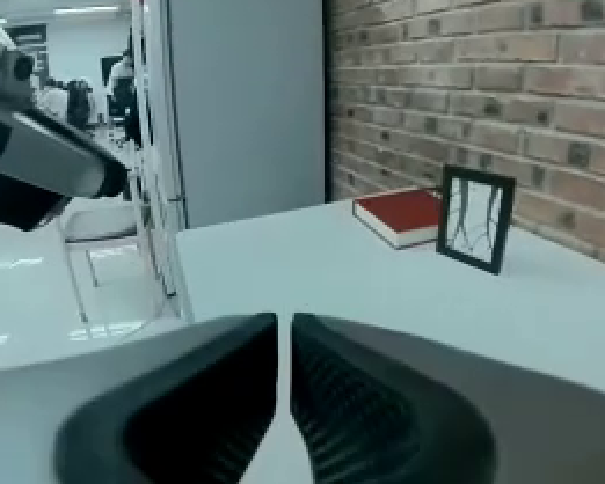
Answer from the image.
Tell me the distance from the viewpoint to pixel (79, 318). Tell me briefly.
That's 157 cm.
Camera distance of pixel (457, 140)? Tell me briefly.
It's 74 cm away.
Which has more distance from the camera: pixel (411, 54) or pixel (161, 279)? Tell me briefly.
That would be pixel (161, 279).
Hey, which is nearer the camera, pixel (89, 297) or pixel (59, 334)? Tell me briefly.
pixel (59, 334)
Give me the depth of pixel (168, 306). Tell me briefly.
Close to 168 cm.
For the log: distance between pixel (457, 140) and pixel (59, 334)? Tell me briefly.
That's roughly 177 cm.
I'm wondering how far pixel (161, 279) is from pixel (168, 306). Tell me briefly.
It comes to 16 cm.
